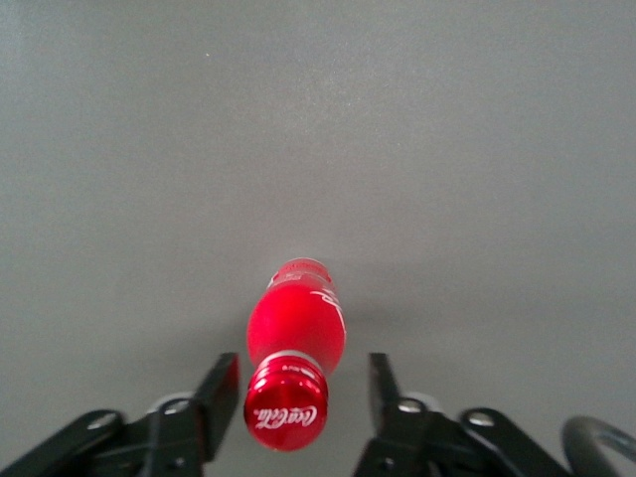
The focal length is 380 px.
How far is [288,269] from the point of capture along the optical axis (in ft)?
0.87

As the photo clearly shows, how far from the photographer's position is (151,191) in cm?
29.7

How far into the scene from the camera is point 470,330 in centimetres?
31.6

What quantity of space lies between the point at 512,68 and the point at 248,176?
22.4 cm

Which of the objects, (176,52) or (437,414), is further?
(176,52)

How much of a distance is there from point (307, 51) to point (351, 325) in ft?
0.72

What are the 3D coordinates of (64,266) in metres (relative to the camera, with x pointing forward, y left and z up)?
(0.299, 0.204, -0.022)

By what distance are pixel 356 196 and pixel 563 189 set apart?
170mm

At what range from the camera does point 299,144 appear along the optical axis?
0.30 metres

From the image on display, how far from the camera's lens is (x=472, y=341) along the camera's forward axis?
0.32 metres

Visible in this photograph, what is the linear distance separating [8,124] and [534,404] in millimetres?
479

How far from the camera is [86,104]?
0.29 meters

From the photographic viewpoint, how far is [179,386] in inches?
12.24

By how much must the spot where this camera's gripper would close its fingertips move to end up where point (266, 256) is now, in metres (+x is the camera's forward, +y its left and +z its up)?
(0.150, 0.035, 0.039)

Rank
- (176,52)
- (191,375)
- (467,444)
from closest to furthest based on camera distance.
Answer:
(467,444) < (176,52) < (191,375)

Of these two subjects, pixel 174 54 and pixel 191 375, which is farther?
pixel 191 375

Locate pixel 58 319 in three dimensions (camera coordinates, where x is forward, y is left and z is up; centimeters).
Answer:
(30.3, 21.1, -6.4)

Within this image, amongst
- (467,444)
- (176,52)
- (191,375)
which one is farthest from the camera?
(191,375)

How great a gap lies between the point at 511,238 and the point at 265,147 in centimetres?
21.0

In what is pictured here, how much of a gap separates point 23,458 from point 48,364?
0.27 metres

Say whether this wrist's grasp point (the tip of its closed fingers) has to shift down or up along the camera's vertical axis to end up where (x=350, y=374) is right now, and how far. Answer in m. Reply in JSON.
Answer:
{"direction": "down", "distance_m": 0.058}

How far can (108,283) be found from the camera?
0.30 meters

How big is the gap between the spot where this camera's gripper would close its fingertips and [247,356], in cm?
16.9

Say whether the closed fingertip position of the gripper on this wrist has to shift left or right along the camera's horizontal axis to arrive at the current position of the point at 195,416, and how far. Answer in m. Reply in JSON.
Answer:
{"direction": "left", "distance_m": 0.026}

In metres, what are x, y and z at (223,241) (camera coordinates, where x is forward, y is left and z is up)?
(0.302, 0.079, -0.002)

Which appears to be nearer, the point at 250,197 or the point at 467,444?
the point at 467,444

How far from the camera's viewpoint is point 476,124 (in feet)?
0.99
